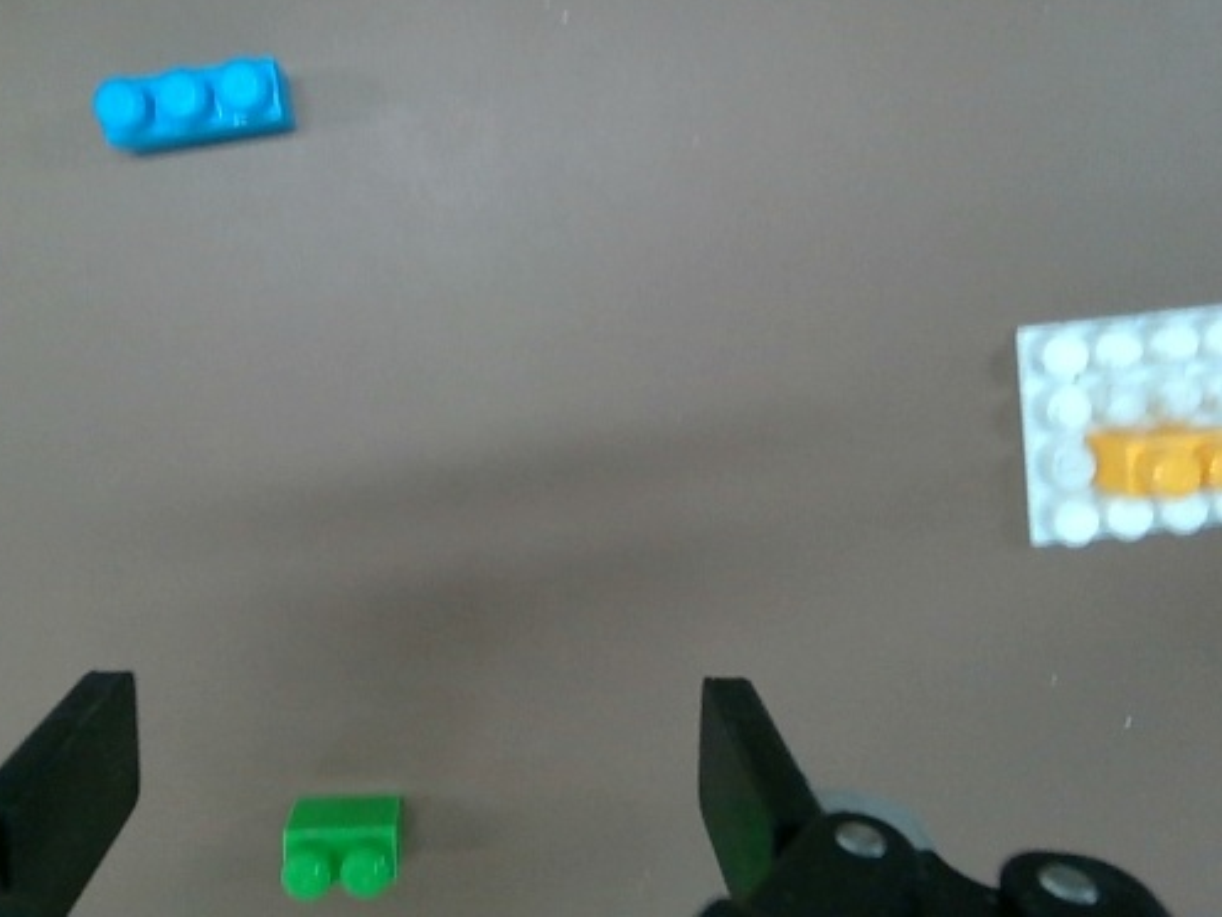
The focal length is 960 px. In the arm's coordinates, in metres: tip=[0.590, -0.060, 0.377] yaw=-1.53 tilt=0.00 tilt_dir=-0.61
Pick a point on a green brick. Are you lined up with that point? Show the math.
Green brick: at (341, 841)
Spot straight below the gripper: (464, 388)
Offset right in the picture ≈ -0.072 m
Offset up in the picture ≈ -0.243 m
Picture right, in the arm's axes = (cos(yaw), sin(yaw)) = (cos(-1.53), sin(-1.53)) = (0.041, -0.999)
Picture up, in the arm's axes = (-sin(yaw), cos(yaw)) = (0.999, 0.041)
Move = offset right × picture right + offset up × picture up = -0.072 × (0.041, -0.999) + (-0.243) × (0.999, 0.041) = (-0.246, 0.062) m
Goal = tip + move = (0.590, -0.060) + (-0.246, 0.062) = (0.344, 0.002) m
Distance to move = √((-0.246)² + 0.062²) = 0.254 m
Lined up (within 0.02 m)? 0.254 ≥ 0.02, so no
